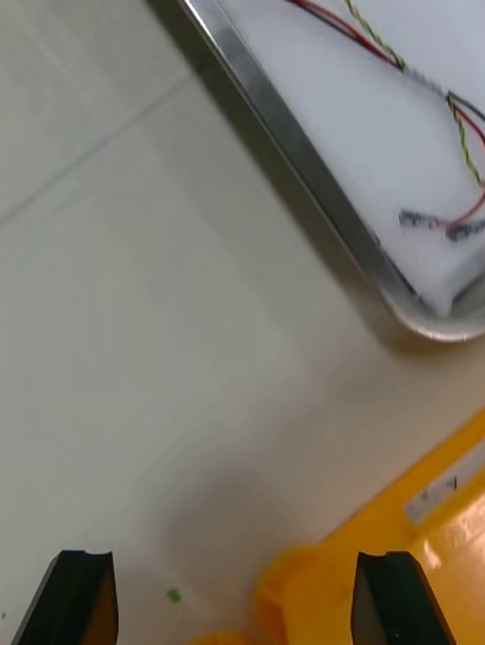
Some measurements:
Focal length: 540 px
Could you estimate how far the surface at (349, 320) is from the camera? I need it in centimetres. 27 cm.
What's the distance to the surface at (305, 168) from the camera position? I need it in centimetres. 24 cm.
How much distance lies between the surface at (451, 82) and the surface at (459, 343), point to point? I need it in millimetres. 131 mm.
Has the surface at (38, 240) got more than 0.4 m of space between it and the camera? No.
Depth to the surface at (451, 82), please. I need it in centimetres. 26 cm.
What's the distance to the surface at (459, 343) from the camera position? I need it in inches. 11 in.
